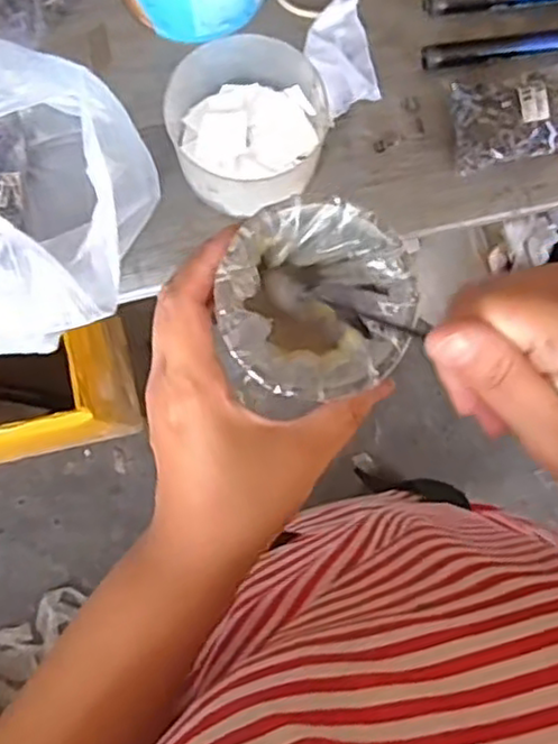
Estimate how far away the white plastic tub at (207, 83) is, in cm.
56.6
